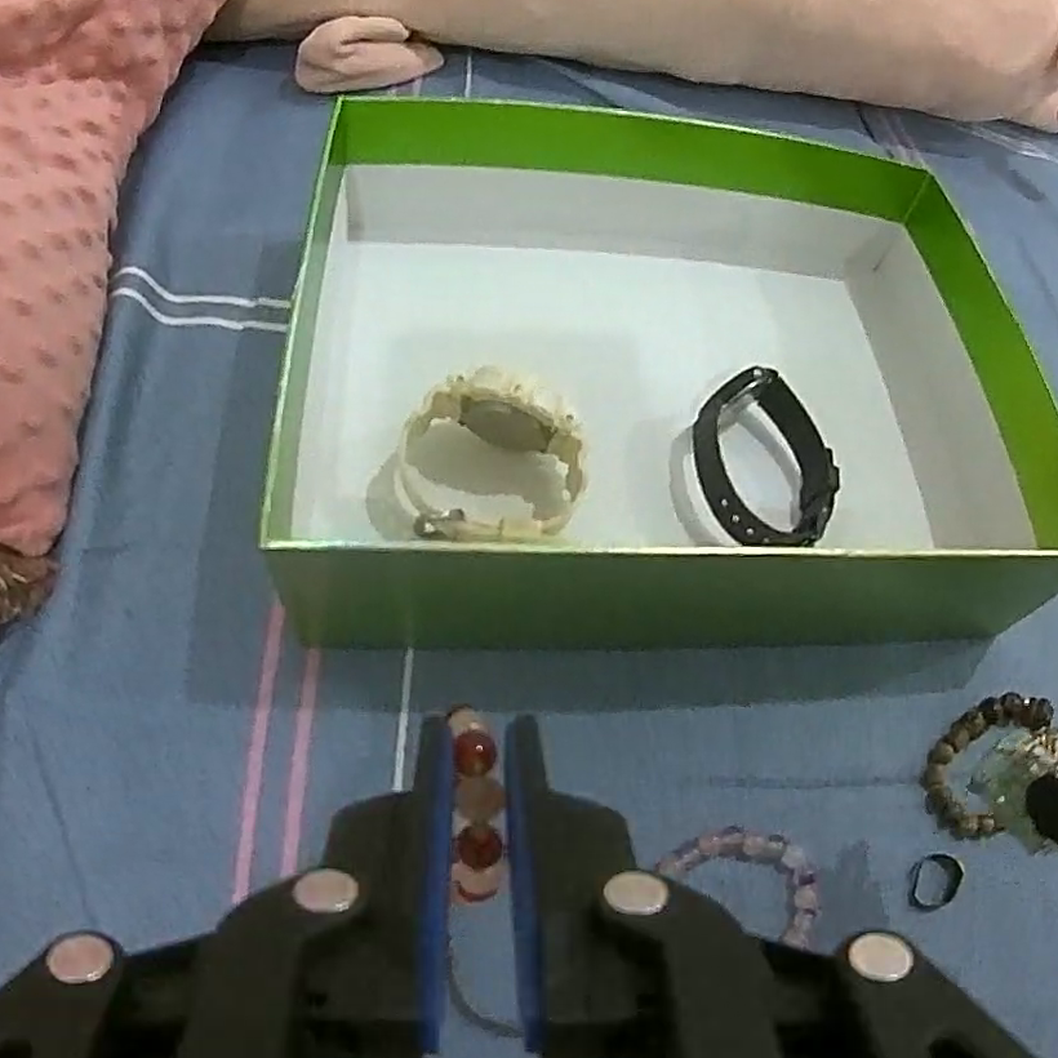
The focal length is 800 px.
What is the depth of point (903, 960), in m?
0.063
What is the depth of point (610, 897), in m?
0.078
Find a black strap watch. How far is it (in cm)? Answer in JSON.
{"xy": [755, 383], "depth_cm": 28.3}
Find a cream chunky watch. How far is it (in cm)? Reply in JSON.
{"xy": [497, 407], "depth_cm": 26.3}
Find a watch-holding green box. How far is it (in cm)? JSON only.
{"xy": [626, 262], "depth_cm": 34.7}
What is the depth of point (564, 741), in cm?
24.7
